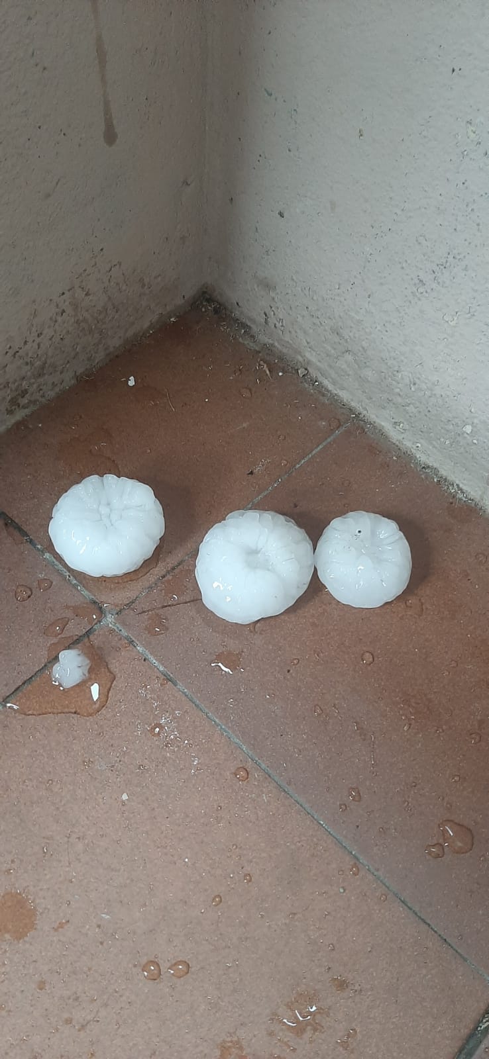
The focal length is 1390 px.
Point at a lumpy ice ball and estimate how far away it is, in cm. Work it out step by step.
Pixel: (254, 566)
Endpoints: (201, 596), (307, 535)
Size in the image = √((307 - 201)² + (596 - 535)²) = 122 px
Actual size ≈ 6.5 cm
Distance from the camera = focal length · actual size / size in the image = 1390 · 6.5 / 122 = 74.1 cm
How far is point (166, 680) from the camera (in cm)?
73.9
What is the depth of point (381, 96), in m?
0.705
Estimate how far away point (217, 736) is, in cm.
72.2
